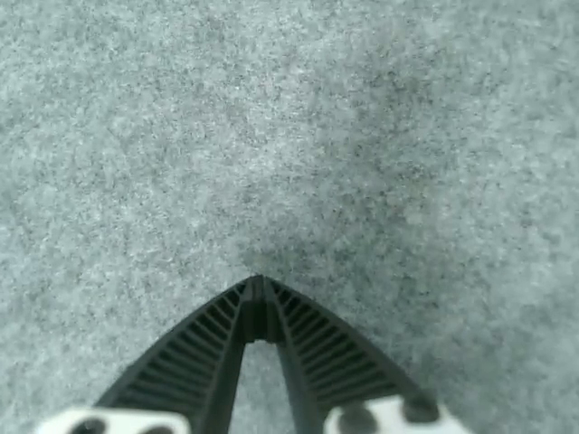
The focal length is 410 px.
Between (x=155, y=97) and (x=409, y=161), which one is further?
(x=155, y=97)

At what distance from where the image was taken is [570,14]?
165 mm

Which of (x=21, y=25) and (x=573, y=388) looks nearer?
(x=573, y=388)

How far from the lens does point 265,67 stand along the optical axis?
0.175 m

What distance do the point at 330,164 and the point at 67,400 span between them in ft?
0.436

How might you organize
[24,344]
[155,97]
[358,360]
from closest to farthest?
[358,360]
[24,344]
[155,97]

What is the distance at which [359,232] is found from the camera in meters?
0.153

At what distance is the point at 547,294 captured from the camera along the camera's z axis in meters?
0.141

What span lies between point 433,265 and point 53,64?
0.618 feet

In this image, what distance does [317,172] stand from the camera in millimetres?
161

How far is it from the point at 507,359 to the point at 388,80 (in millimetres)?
113

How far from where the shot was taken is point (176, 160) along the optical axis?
17.0cm

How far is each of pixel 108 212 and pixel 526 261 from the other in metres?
0.160

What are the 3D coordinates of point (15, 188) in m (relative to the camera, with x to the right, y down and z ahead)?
(-0.116, -0.013, 0.174)

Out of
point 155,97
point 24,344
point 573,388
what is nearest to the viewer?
point 573,388

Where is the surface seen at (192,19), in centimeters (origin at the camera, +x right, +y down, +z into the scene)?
(-4.4, -9.0, 18.6)

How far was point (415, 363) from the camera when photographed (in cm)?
14.0

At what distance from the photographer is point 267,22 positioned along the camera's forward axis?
0.181 meters

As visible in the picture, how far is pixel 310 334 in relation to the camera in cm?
10.4

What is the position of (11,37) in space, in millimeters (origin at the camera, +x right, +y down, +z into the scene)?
(-134, -87, 196)

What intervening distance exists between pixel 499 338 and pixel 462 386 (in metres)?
0.021

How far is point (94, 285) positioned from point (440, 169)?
0.141 meters

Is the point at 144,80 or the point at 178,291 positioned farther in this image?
the point at 144,80
